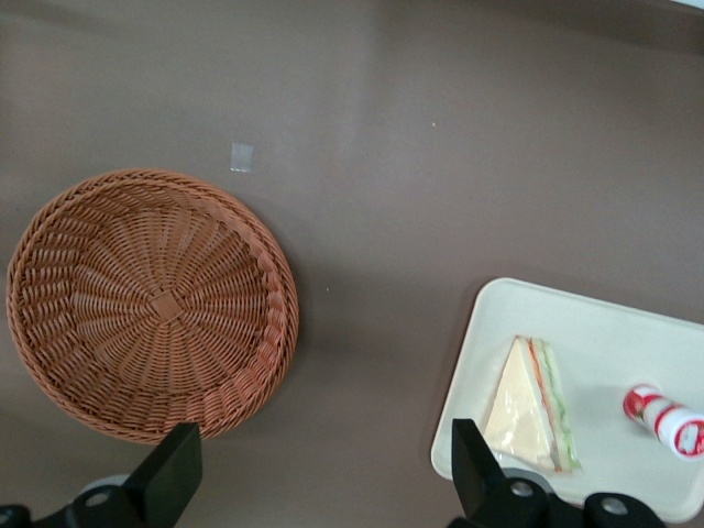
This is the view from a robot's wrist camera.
Question: How far away does pixel (233, 67) sit from the point where this was shot?
A) 0.459 metres
B) 0.046 metres
C) 0.213 metres
D) 0.099 metres
Answer: A

Question: need distance pixel (48, 96) to pixel (237, 377)
A) 0.367 metres
B) 0.191 metres
Answer: A

Question: Work out which of pixel (568, 453) and pixel (535, 488) is closer to the camera.
A) pixel (535, 488)
B) pixel (568, 453)
Answer: A

Question: Distance of pixel (495, 297) from camera < 0.2 metres?
A) Yes
B) No
Answer: B

